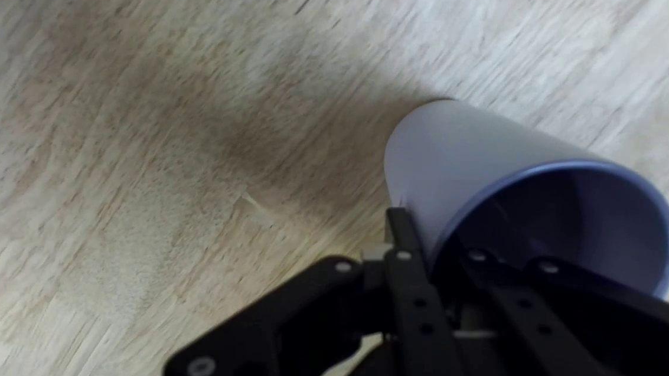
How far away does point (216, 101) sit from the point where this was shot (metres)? 0.239
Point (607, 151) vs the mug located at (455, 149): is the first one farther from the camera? yes
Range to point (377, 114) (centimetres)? 24.7
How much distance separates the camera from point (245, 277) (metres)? 0.280
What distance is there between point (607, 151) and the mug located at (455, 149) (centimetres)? 16.0
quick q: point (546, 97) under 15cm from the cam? no
